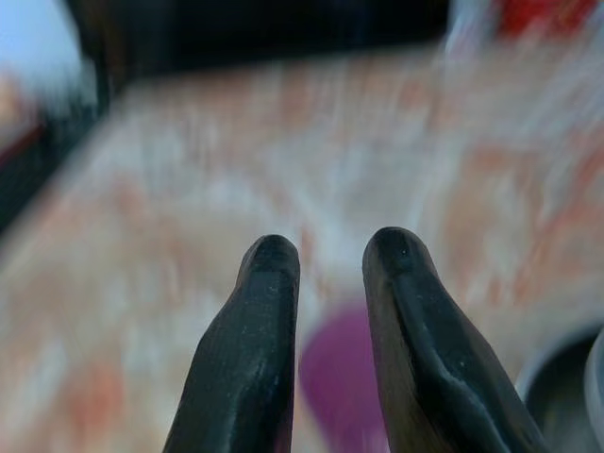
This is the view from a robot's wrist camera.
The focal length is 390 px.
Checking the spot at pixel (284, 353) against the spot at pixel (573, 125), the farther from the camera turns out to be the spot at pixel (573, 125).
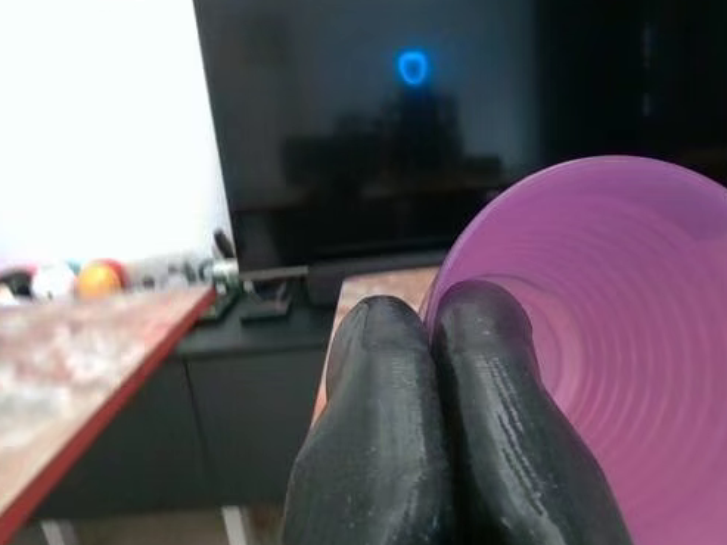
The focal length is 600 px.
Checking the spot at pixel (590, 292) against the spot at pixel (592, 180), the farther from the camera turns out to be the spot at pixel (590, 292).
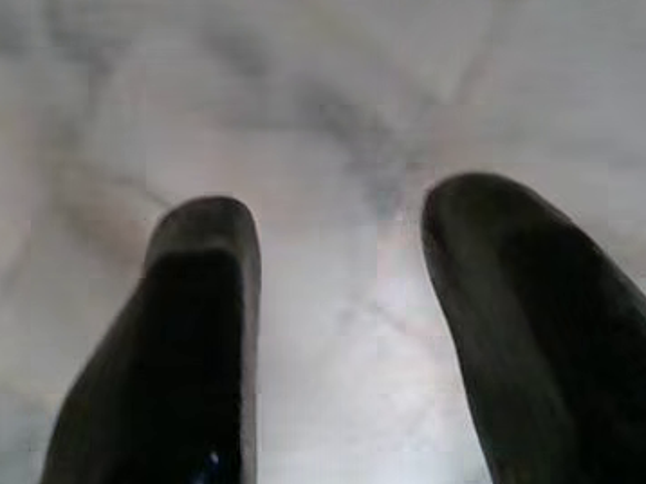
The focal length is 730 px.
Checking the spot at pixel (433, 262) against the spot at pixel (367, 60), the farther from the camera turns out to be the spot at pixel (367, 60).
